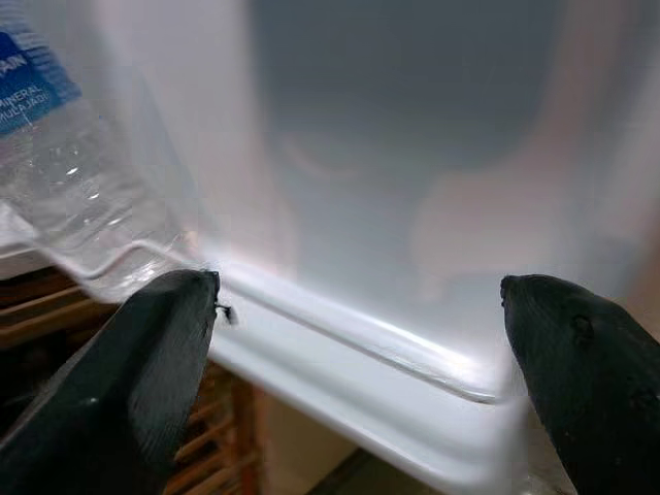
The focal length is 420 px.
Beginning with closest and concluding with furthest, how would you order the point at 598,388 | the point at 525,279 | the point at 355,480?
the point at 598,388 → the point at 525,279 → the point at 355,480

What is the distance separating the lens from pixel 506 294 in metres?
0.102

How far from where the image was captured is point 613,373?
0.064m

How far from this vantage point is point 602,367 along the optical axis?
6.6 cm

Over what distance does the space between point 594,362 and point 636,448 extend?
0.49 inches

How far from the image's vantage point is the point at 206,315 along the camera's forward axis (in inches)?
3.75

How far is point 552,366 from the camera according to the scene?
0.263 ft

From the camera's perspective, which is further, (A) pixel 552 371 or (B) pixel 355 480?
(B) pixel 355 480

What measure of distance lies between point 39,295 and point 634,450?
42.6 cm

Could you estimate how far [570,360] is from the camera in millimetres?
74

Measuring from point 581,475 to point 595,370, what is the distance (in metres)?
0.021

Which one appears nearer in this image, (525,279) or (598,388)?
(598,388)

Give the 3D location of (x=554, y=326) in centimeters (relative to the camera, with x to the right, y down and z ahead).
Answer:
(4.3, 1.6, 8.0)

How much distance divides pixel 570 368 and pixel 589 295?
15 mm

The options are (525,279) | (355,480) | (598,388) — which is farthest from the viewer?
(355,480)

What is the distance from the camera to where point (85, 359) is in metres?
0.062

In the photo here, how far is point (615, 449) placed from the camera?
6.5 cm

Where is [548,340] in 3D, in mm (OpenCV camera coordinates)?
(42, 19, 82)

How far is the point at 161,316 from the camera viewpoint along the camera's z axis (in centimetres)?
7.3

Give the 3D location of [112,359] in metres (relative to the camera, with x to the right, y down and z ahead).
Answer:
(-0.033, 0.017, 0.062)

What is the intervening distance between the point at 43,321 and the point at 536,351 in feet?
1.233

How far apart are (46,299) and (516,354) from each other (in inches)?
15.28

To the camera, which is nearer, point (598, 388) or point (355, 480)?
point (598, 388)
